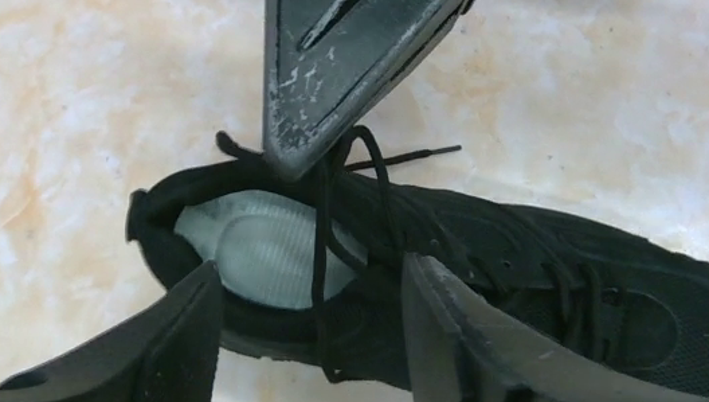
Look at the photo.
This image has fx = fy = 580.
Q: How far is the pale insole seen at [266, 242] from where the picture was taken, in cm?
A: 24 centimeters.
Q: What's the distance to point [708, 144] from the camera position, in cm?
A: 31 centimeters, roughly.
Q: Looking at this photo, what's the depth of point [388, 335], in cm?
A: Approximately 21 centimeters.
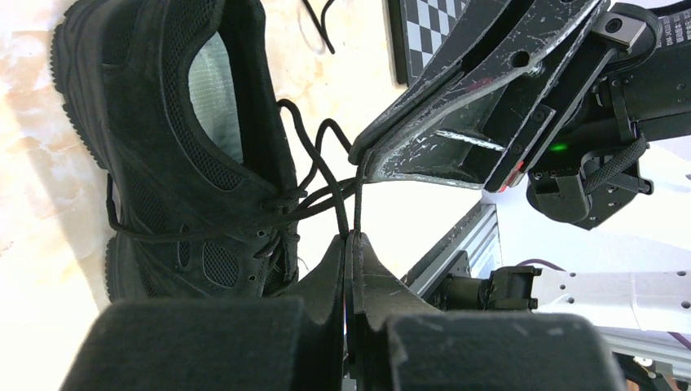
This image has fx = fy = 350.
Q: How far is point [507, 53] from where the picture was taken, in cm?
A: 15 centimeters.
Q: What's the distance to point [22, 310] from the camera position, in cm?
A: 18 centimeters, roughly.
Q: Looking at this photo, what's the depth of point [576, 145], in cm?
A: Approximately 25 centimeters.
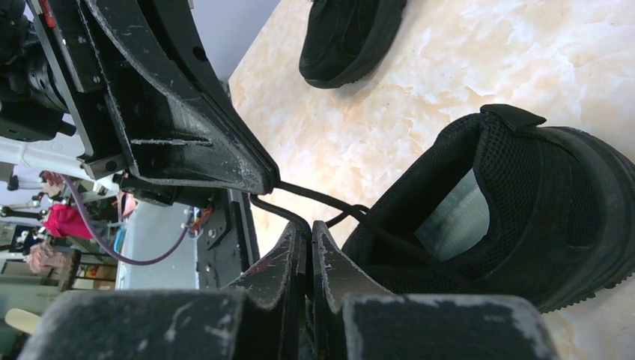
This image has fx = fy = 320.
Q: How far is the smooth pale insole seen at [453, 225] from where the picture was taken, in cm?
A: 20 centimeters.
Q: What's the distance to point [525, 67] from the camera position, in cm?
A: 24 centimeters, roughly.
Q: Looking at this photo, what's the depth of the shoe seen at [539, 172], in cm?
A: Approximately 12 centimeters.
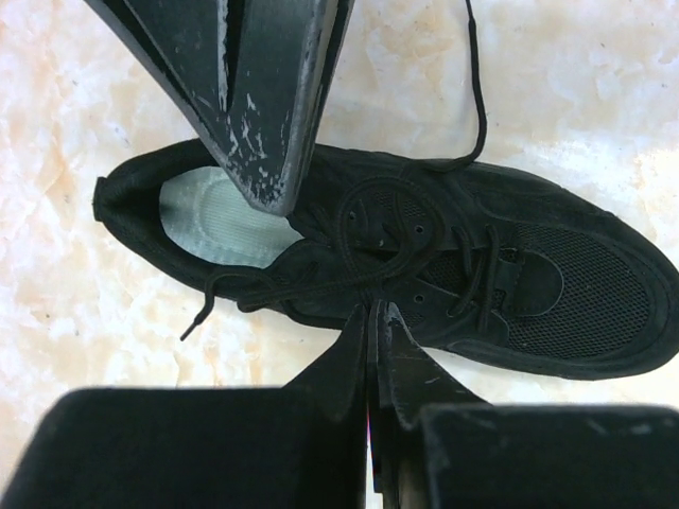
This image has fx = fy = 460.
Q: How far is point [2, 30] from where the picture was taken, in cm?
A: 38 centimeters.
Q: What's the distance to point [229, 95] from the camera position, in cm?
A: 13 centimeters, roughly.
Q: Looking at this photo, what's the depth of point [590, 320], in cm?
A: Approximately 18 centimeters.
